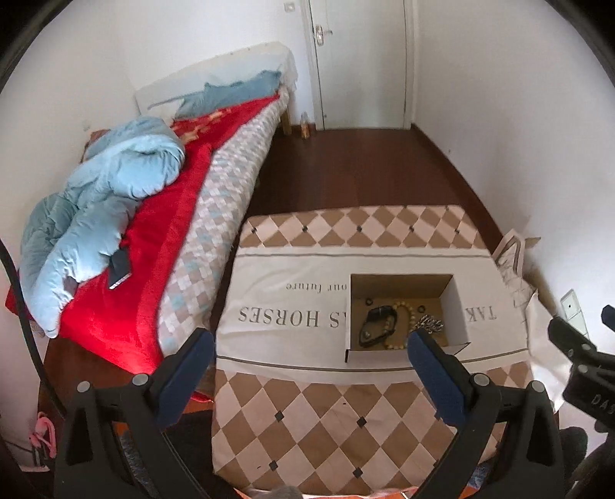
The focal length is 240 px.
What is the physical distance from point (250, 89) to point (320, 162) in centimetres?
80.8

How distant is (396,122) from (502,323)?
86.86 inches

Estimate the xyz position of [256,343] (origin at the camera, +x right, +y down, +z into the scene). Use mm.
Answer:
(-88, 138, 370)

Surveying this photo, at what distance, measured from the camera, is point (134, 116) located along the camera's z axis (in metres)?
1.547

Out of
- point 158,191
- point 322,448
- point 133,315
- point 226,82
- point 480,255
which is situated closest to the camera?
point 322,448

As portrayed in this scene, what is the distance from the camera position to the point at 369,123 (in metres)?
1.947

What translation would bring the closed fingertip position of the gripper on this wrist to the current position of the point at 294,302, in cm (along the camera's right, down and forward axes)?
(-2.7, 3.9, 28.3)

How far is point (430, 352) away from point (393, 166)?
1.682 meters

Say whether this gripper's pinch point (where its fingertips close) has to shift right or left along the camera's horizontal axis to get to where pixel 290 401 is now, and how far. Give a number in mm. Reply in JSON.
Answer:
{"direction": "left", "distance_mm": 28}

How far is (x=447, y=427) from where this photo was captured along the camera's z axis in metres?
0.243

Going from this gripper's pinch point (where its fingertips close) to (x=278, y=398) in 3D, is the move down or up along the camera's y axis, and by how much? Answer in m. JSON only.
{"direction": "down", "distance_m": 0.173}

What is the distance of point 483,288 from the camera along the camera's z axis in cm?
37.9

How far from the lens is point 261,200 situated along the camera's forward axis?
1380 mm

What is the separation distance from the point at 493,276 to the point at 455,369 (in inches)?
18.30

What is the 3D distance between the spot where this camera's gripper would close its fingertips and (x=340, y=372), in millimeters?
244

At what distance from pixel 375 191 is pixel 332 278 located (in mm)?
1065

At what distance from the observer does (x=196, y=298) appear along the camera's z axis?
17.57 inches

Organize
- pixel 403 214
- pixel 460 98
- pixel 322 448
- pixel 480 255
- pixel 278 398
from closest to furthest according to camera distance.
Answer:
pixel 322 448 → pixel 278 398 → pixel 480 255 → pixel 403 214 → pixel 460 98

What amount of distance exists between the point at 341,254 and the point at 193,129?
1331mm

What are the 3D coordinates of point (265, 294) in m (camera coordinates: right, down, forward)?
(-0.082, 0.063, 0.430)

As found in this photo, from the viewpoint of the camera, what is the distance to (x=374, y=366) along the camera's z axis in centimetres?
32.7

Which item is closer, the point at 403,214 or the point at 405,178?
the point at 403,214

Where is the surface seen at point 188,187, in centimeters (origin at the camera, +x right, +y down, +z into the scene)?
(-35.9, -21.9, 61.2)

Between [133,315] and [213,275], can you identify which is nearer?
[133,315]

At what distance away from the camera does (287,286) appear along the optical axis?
0.437 metres

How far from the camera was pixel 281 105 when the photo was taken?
132.2 cm

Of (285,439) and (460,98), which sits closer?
(285,439)
